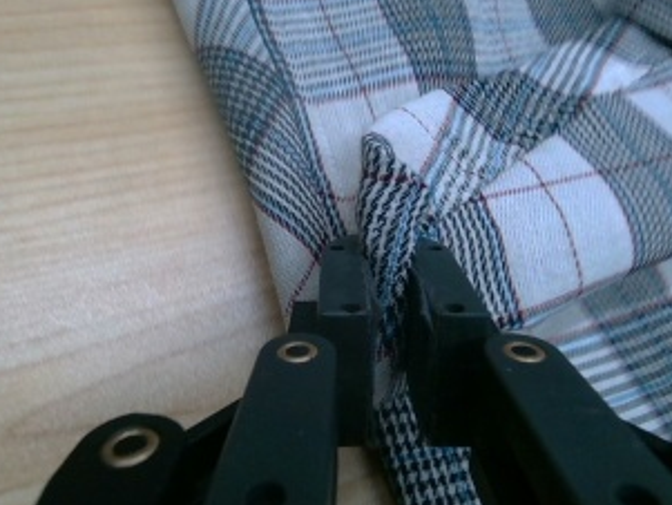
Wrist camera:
**Question:** From the camera, how far is the tabletop at (30,206) (inches)? Round it.
**Answer:** 5

**Question:** From the camera, how far is the point at (54,32) (inches)? Round it.
**Answer:** 6

**Question:** From the camera, how far is the point at (101,340) (inches)? Round it.
**Answer:** 4

**Question:** From the camera, how far is the point at (106,117) (inches)? Round it.
**Answer:** 5

**Question:** From the camera, how far is the point at (286,229) (inches)? Round it.
**Answer:** 4

**Question:** From the camera, how far is the point at (224,363) (inches)? Round it.
**Answer:** 4

